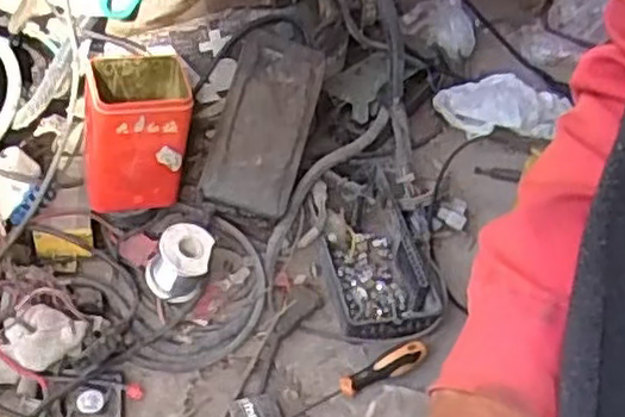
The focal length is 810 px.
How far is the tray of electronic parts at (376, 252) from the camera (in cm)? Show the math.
Edge pixels: (375, 163), (416, 335)
True size ≈ 16.8 cm
Size in pixels = √((416 - 375)² + (335 - 163)²) = 177 px
Distance from the camera = focal length × true size / size in pixels = 810 × 16.8 / 177 = 76.9 cm
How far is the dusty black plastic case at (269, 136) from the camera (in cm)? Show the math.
Edge pixels: (294, 39), (238, 213)
True size ≈ 17.8 cm
Size in pixels = √((294 - 238)² + (213 - 39)²) = 183 px
Distance from the camera = focal length × true size / size in pixels = 810 × 17.8 / 183 = 78.8 cm
